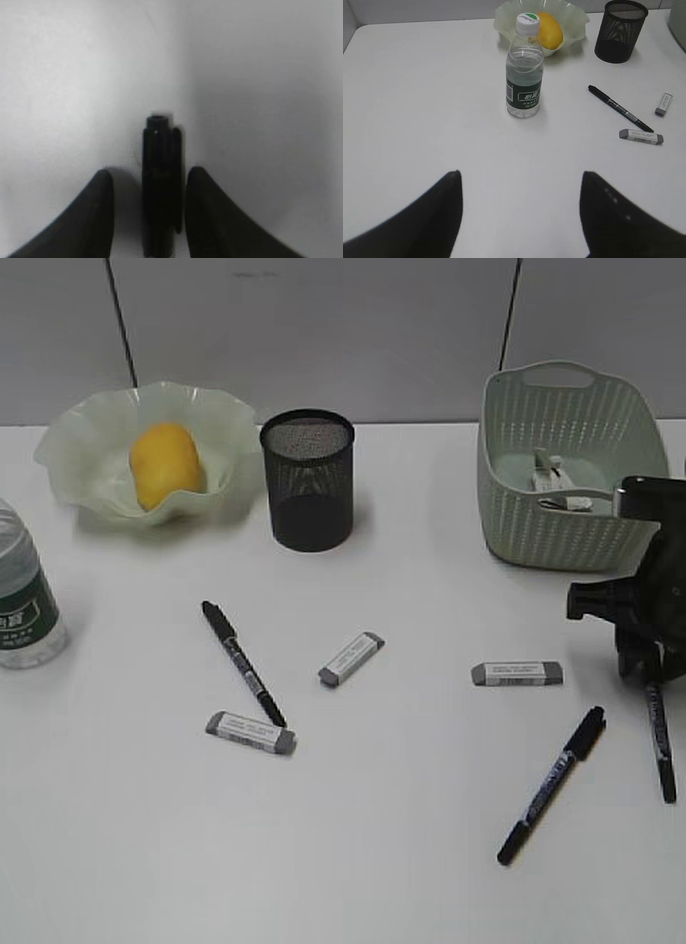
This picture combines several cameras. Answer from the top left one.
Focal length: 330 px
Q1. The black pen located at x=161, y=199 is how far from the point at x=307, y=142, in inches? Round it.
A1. The real-world distance between the point at x=307, y=142 and the black pen located at x=161, y=199 is approximately 2 inches.

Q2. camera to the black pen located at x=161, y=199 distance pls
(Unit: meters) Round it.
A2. Along the camera's viewing axis, the black pen located at x=161, y=199 is 0.11 meters out.

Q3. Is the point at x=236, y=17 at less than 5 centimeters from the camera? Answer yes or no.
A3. no

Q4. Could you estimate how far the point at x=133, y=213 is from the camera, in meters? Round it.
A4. From the viewpoint of this photo, the point at x=133, y=213 is 0.12 meters away.

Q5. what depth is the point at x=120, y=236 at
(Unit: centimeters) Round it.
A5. In camera coordinates, the point at x=120, y=236 has a depth of 12 centimeters.

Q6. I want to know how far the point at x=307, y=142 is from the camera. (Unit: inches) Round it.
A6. The camera is separated from the point at x=307, y=142 by 5 inches.

